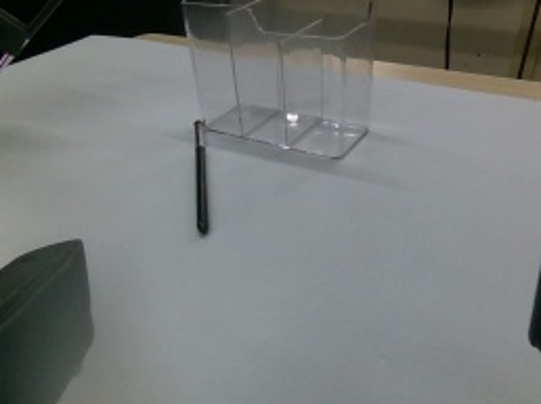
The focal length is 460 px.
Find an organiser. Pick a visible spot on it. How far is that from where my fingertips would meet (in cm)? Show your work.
Where the fingertips would meet: at (303, 251), depth: about 11.2 cm
Organiser: at (279, 38), depth: about 29.2 cm
Ahead = object depth - fingertip depth = 29.2 - 11.2 = 18.0 cm
Right of the fingertips: about -0.1 cm
Down from the fingertips: about -12.6 cm
Straight-line distance = sqrt(ahead^2 + right^2 + down^2) = sqrt(18.0^2 + (-0.1)^2 + (-12.6)^2) = 22.0 cm
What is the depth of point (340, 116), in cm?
30.3
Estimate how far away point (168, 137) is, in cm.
37.6
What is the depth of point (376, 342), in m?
0.198
